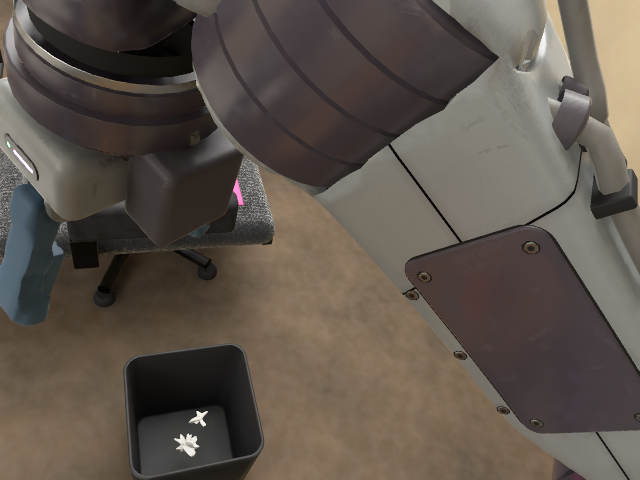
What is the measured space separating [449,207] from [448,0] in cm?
5.0

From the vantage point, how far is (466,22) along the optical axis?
0.10 m

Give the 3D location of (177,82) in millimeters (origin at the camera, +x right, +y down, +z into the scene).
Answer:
(-42, -46, 160)

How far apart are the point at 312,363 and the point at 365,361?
0.19 metres

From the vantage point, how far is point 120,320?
1756 mm

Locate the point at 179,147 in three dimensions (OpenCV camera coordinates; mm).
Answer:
(-44, -29, 170)

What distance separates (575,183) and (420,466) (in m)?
1.72

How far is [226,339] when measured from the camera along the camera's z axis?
5.903 feet

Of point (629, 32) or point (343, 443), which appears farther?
point (629, 32)

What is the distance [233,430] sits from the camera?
1.54 meters

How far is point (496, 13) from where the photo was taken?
10.2cm

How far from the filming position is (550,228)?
0.12 m

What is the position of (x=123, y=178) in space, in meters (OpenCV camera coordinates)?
(-0.065, -0.020, 0.179)

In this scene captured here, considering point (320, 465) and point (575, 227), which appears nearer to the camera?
point (575, 227)

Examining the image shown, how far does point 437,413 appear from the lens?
1.80 m

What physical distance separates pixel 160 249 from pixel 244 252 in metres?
0.59

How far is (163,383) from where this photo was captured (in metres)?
1.46

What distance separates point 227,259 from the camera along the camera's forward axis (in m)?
2.01

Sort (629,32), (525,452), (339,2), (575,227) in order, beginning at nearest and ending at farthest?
(339,2) → (575,227) → (525,452) → (629,32)

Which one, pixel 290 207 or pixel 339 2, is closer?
pixel 339 2

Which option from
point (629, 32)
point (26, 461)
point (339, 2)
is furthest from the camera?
point (629, 32)

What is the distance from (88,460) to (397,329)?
3.545 feet
